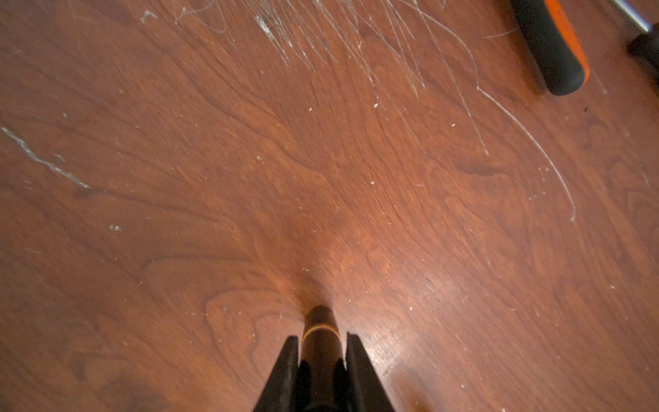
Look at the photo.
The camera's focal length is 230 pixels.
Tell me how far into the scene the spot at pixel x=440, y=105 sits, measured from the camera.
159 millimetres
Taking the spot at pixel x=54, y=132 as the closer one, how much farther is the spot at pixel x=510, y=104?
36 millimetres
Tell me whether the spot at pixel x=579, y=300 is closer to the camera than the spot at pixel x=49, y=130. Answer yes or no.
no
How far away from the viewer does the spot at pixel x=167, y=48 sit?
137 millimetres
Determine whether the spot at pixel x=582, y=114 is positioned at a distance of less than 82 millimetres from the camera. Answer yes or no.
no
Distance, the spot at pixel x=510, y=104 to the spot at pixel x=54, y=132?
290 millimetres
